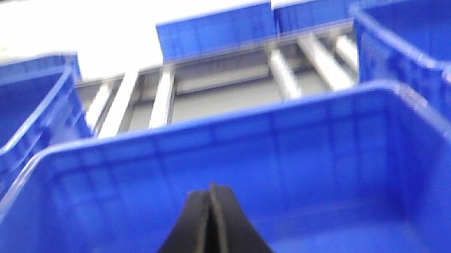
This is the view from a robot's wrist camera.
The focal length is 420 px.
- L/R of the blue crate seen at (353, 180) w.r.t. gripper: right
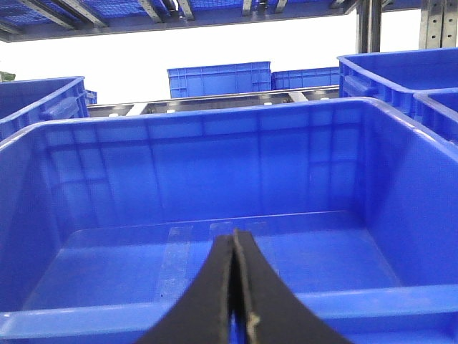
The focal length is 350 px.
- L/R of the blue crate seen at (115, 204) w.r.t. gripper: left
